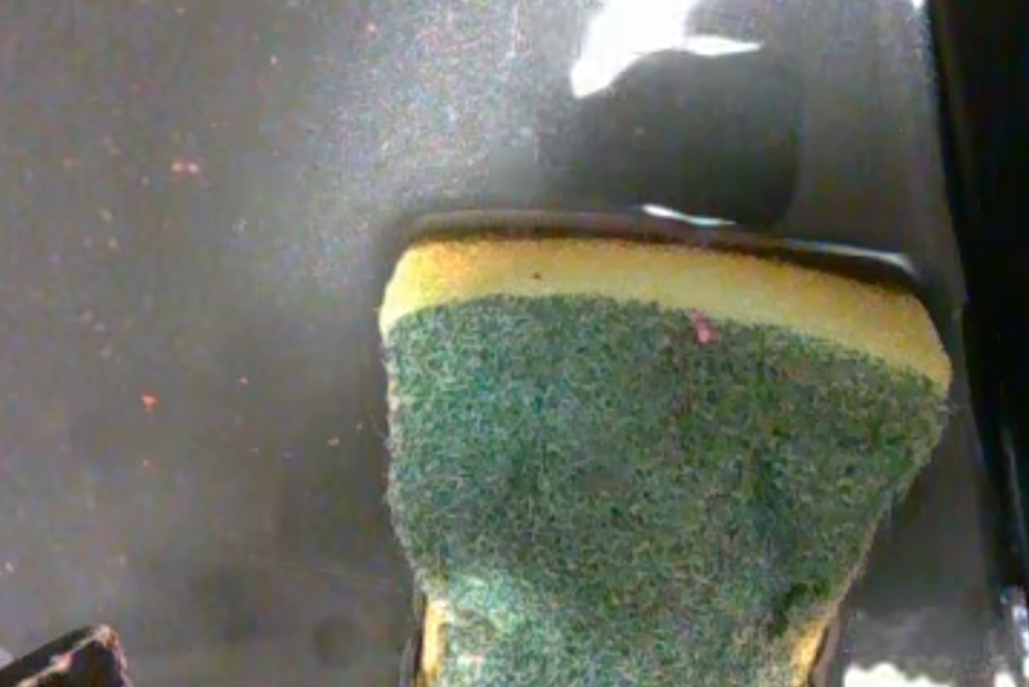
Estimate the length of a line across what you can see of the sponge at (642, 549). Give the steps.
True span ≈ 4.7 cm
Edges: (403, 549), (866, 549)
Span in pixels = 866 - 403 = 463 px
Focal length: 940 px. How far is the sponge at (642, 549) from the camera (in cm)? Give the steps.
Distance = focal length * true span / span in pixels = 940 * 4.7 / 463 = 9.5 cm
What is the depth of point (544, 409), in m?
0.092
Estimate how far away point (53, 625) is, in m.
0.130
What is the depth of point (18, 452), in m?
0.124
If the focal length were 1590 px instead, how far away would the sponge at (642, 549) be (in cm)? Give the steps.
Distance = focal length * true span / span in pixels = 1590 * 4.7 / 463 = 16.1 cm
